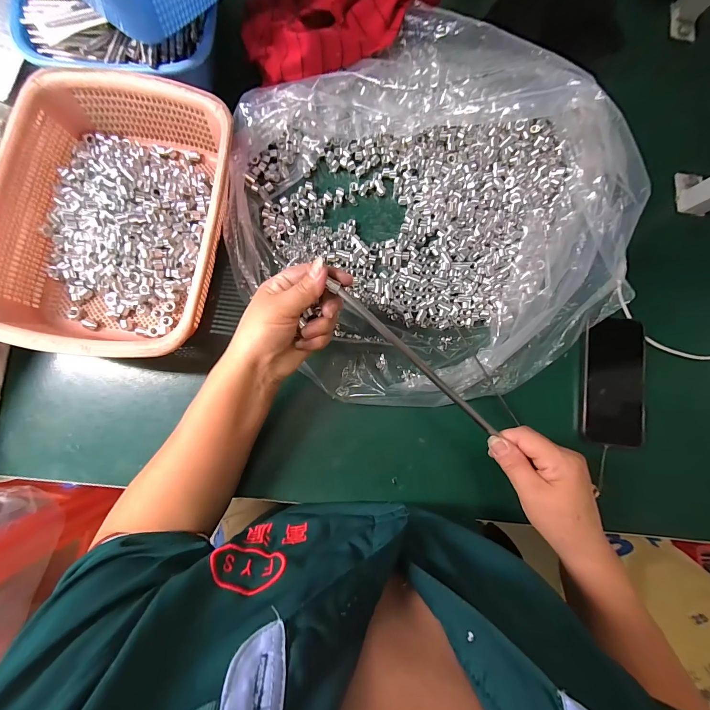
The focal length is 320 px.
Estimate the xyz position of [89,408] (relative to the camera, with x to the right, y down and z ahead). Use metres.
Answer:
(-0.297, 0.060, 0.362)

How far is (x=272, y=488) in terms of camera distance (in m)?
0.37

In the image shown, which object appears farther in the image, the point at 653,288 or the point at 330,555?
the point at 653,288

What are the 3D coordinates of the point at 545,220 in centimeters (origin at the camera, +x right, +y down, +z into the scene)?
(23.3, -16.5, 39.2)

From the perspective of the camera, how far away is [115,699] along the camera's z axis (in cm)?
13.5

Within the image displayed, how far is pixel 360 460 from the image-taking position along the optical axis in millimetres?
374

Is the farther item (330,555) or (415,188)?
(415,188)

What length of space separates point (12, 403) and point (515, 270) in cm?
60.2

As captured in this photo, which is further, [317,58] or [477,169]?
[477,169]

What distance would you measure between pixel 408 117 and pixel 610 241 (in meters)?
0.28

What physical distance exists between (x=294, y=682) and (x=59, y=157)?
52.6 cm

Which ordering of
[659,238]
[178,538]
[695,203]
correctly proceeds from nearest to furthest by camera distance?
[178,538] → [695,203] → [659,238]

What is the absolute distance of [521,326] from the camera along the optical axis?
1.275ft

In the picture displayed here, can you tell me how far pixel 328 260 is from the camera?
400 millimetres

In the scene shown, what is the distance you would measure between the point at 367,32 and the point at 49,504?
1.15 meters

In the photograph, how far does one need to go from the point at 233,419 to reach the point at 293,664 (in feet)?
0.63

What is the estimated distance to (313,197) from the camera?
0.41 meters

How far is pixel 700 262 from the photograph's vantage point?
0.46 m

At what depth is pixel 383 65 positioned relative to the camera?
0.40 meters

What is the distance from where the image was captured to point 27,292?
346 mm

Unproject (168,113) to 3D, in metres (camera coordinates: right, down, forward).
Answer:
(-0.213, -0.277, 0.365)

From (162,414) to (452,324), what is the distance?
0.36 metres

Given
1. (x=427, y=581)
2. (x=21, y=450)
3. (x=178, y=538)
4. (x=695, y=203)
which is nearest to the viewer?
(x=427, y=581)
